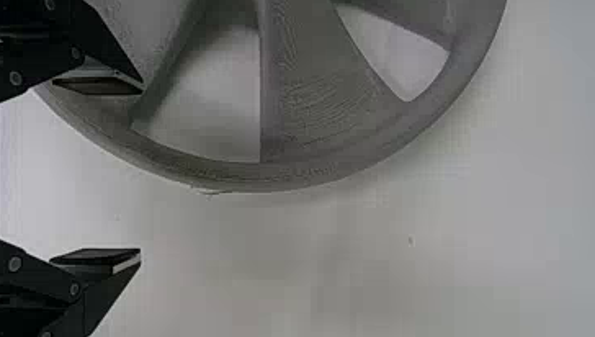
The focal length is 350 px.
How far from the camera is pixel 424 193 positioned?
0.777 ft

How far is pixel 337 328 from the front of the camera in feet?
0.763

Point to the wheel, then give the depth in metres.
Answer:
(313, 95), 0.225 metres

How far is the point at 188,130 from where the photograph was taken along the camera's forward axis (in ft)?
0.736

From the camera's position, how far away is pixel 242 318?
229 mm

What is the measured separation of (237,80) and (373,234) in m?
0.134

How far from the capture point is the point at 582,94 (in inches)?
9.59

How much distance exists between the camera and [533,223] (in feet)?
0.791

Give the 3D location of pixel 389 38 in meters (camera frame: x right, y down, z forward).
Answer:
(0.062, -0.088, 0.240)

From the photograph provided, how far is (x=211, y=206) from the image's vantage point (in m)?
0.228

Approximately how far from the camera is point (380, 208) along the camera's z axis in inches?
9.26

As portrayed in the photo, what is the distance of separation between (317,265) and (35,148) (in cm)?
19.6

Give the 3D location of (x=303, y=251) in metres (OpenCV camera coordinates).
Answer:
(0.004, 0.054, 0.232)

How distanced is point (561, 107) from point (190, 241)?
266mm

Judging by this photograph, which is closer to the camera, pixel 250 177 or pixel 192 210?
pixel 250 177

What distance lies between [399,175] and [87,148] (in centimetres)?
20.4
